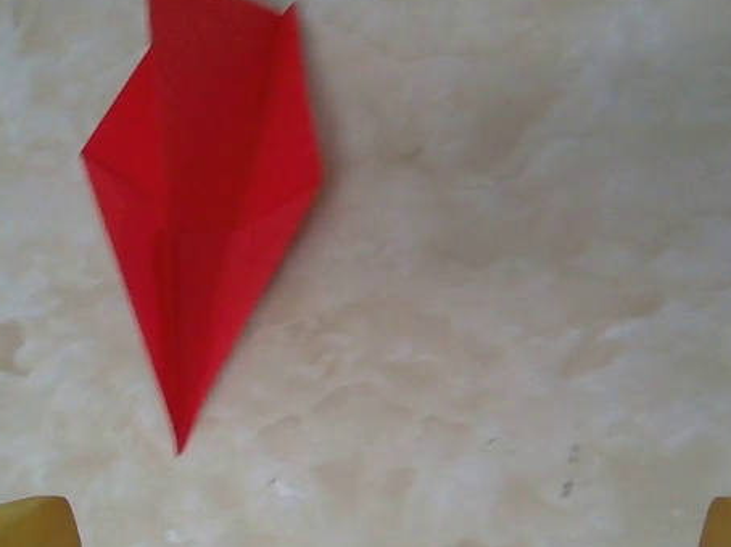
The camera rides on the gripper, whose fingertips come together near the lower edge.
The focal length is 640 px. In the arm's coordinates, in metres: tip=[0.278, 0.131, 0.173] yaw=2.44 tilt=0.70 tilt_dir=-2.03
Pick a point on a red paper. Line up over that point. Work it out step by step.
Red paper: pixel (202, 155)
Spot straight below the gripper: (470, 471)
Error right in the picture ≈ -0.106 m
Error up in the picture ≈ 0.132 m
Picture right, in the arm's axes = (cos(yaw), sin(yaw)) = (cos(2.44), sin(2.44)) = (-0.764, 0.645)
Picture up, in the arm's axes = (-sin(yaw), cos(yaw)) = (-0.645, -0.764)
Move = error right * picture right + error up * picture up = -0.106 * (-0.764, 0.645) + 0.132 * (-0.645, -0.764) = (-0.004, -0.169) m
New position = tip + move = (0.278, 0.131) + (-0.004, -0.169) = (0.274, -0.038) m
Distance to move = sqrt((-0.004)^2 + (-0.169)^2) = 0.169 m
Lined up before moving (within 0.02 m)? 0.169 >= 0.02, so no
